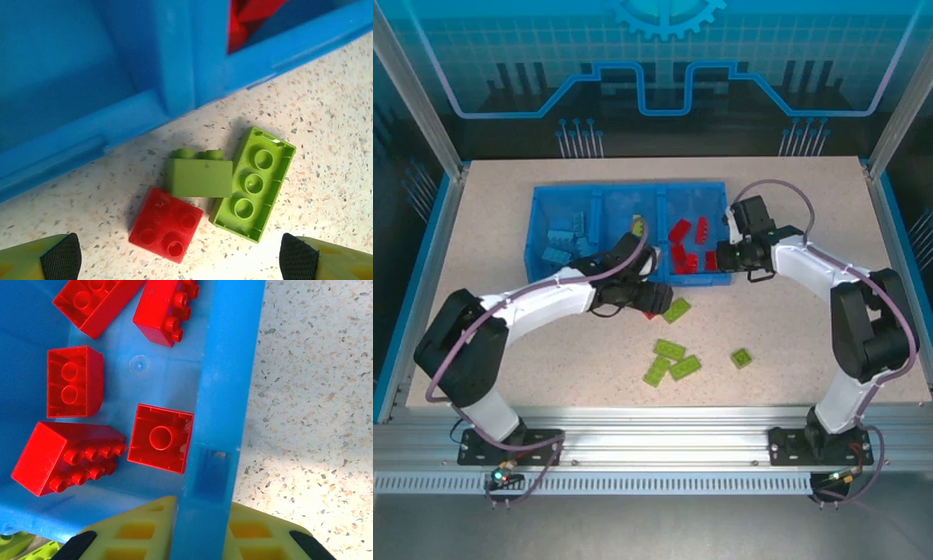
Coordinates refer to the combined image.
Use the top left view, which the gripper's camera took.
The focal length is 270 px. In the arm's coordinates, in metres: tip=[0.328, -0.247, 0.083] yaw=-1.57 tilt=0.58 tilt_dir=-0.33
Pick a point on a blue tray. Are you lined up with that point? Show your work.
Blue tray: pixel (162, 48)
Spot straight below the gripper: (161, 222)
Offset right in the image ~ -0.008 m
Offset up in the image ~ 0.067 m
Image right, in the arm's axes = (cos(yaw), sin(yaw)) = (cos(-1.57), sin(-1.57)) = (0.001, -1.000)
Image up, in the arm's axes = (-sin(yaw), cos(yaw)) = (1.000, 0.001)
Move = offset right * image right + offset up * image up = -0.008 * (0.001, -1.000) + 0.067 * (1.000, 0.001) = (0.067, 0.008) m
Goal = tip + move = (0.328, -0.247) + (0.067, 0.008) = (0.395, -0.239) m
Length of the move = sqrt(0.067**2 + 0.008**2) = 0.067 m
Lined up (within 0.02 m)? 0.067 >= 0.02, so no
